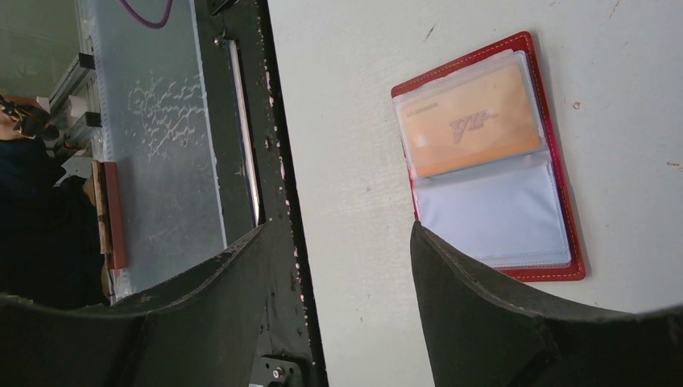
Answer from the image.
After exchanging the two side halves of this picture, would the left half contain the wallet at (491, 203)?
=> Yes
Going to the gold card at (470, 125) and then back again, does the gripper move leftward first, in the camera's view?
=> No
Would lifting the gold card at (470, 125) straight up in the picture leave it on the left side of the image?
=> No
